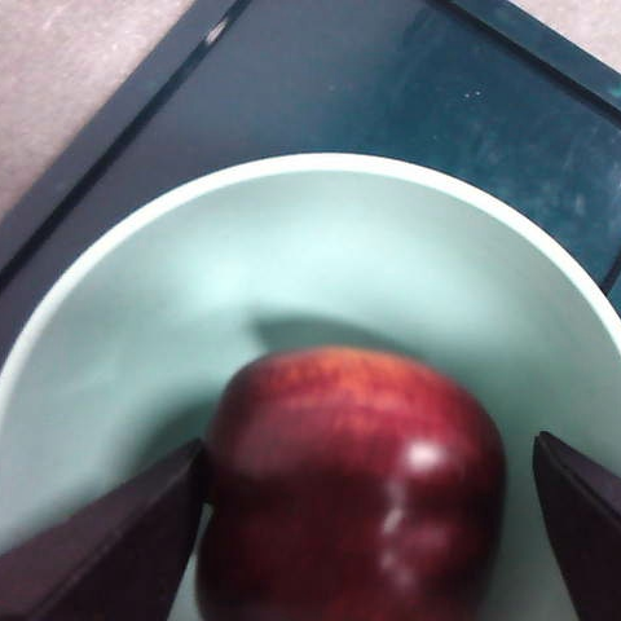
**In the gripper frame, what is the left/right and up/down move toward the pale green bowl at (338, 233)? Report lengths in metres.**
Left 0.009 metres and up 0.041 metres

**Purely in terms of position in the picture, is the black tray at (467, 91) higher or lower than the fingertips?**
Higher

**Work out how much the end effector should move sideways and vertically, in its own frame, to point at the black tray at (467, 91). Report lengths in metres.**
Right 0.029 metres and up 0.071 metres

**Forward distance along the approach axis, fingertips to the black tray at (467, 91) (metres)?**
0.091 metres

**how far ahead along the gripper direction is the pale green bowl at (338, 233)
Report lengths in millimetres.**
24 millimetres

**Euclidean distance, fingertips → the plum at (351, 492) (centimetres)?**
2.4 centimetres

